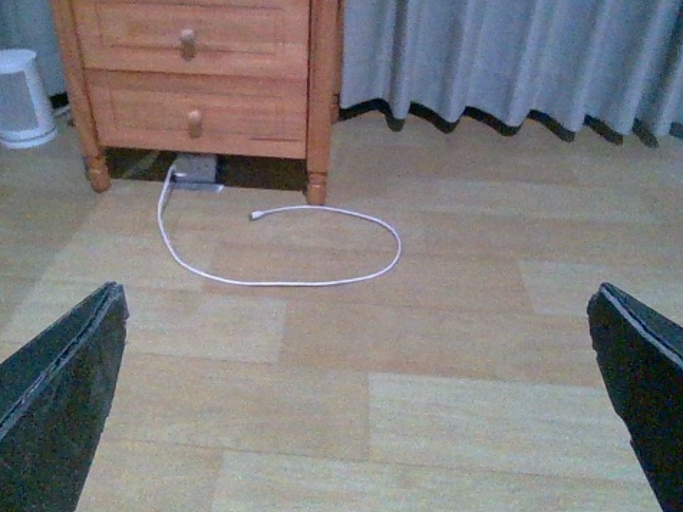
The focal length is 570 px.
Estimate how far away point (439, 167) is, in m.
1.225
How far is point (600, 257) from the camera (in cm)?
99.3
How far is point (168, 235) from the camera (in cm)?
100.1
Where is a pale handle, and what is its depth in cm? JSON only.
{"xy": [194, 119], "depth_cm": 96.2}
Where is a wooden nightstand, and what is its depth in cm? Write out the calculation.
Location: (197, 13)
Opposite edges: (58, 32), (340, 49)
Size in the image = √((340 - 58)² + (49 - 32)²) = 283 px
Actual size ≈ 44.6 cm
Distance = focal length · actual size / size in the image = 570 · 44.6 / 283 = 89.8 cm
